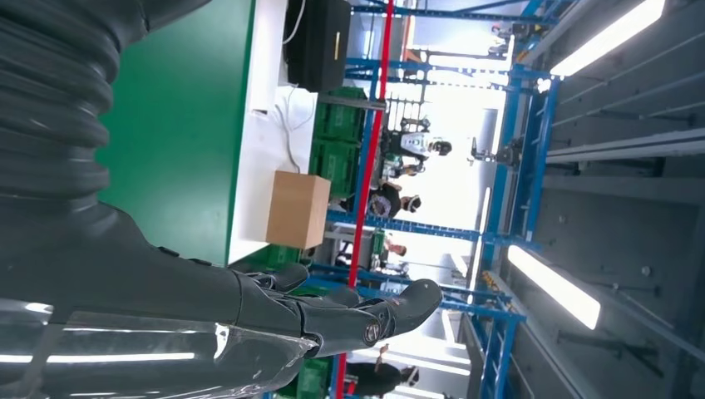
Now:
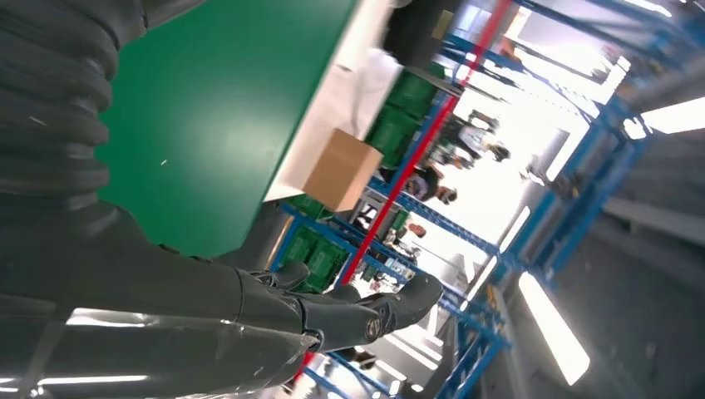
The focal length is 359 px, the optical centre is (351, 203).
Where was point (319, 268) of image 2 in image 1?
hidden
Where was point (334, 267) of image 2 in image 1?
hidden
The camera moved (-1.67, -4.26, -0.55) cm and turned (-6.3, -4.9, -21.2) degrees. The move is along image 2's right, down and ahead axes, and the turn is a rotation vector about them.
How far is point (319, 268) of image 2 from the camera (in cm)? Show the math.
Match in image 1: hidden, so can't triangulate
Depth by eye ≈ 283.5 cm
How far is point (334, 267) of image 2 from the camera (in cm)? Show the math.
Match in image 1: hidden, so can't triangulate
Depth by eye ≈ 285.8 cm
